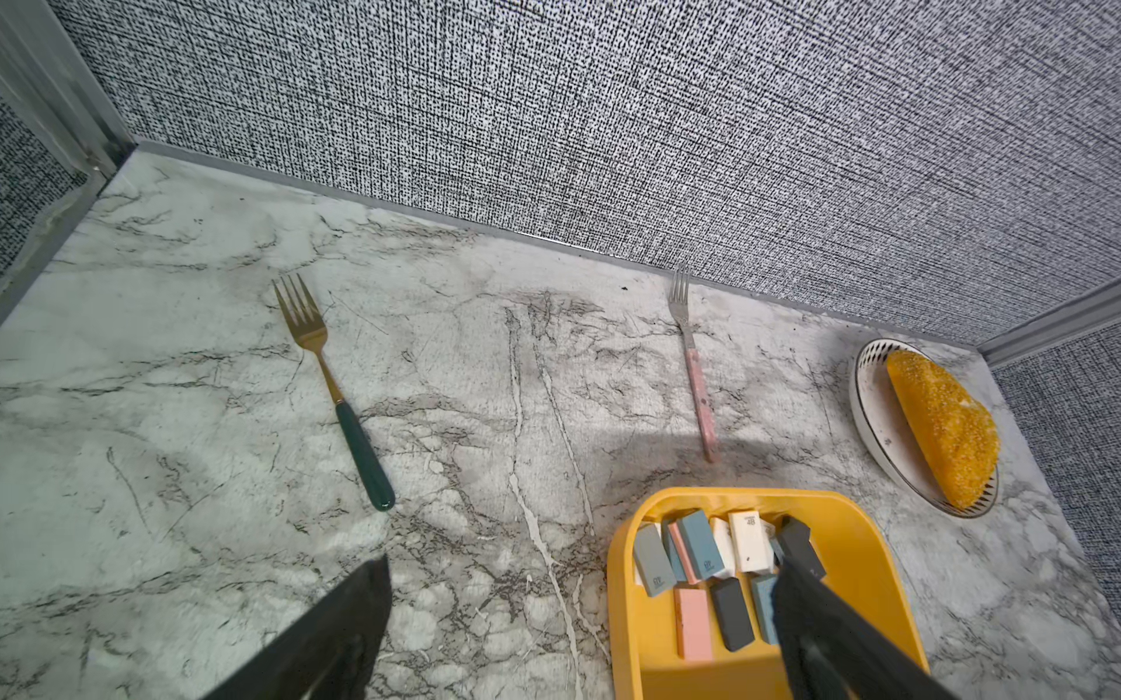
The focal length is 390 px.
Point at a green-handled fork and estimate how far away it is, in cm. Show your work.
Location: (301, 312)
Edge pixels: (284, 277), (391, 507)
Size in the image = √((391 - 284)² + (507 - 277)²) = 254 px
Actual size ≈ 20.1 cm
Depth = focal length · actual size / size in the image = 390 · 20.1 / 254 = 30.9 cm
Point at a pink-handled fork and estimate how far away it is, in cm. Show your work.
Location: (679, 293)
Edge pixels: (675, 271), (708, 461)
Size in the image = √((708 - 675)² + (461 - 271)²) = 193 px
Actual size ≈ 21.0 cm
Depth = focal length · actual size / size in the image = 390 · 21.0 / 193 = 42.4 cm
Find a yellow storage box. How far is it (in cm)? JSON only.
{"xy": [651, 672], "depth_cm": 28.6}
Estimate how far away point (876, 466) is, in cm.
44.4
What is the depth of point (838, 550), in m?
0.35
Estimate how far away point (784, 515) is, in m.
0.35
